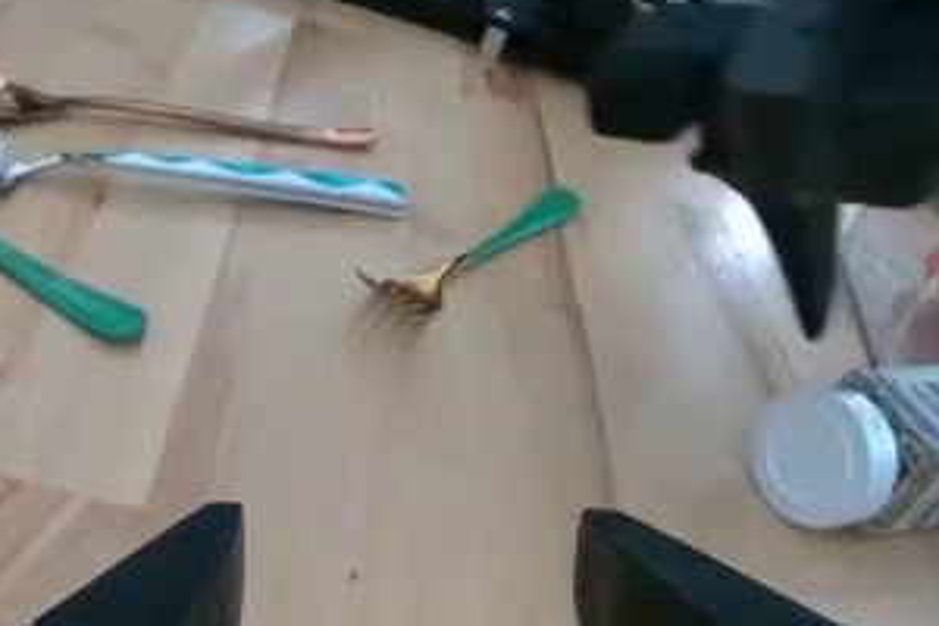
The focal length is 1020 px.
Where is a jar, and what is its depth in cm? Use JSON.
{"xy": [899, 452], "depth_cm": 28.8}
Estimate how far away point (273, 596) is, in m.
0.235
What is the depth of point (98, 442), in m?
0.254
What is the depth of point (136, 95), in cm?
38.7
